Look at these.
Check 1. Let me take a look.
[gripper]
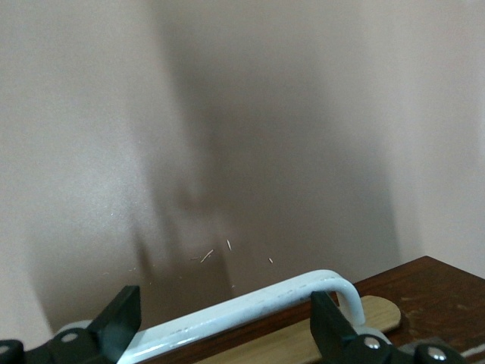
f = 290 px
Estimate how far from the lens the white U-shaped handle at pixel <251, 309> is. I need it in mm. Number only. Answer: 137
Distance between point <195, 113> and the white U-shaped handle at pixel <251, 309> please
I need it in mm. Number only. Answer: 189
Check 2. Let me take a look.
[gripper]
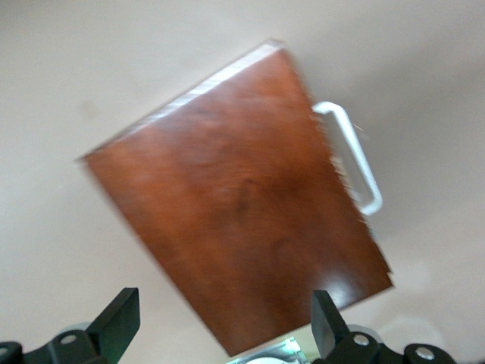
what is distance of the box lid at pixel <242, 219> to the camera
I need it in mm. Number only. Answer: 354
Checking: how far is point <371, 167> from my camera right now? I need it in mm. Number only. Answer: 549
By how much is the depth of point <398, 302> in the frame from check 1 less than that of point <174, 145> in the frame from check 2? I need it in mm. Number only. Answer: 133
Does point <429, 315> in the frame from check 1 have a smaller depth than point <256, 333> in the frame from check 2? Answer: Yes
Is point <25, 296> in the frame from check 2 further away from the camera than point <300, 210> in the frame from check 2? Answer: Yes
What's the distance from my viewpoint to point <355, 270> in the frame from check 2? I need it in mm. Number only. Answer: 375
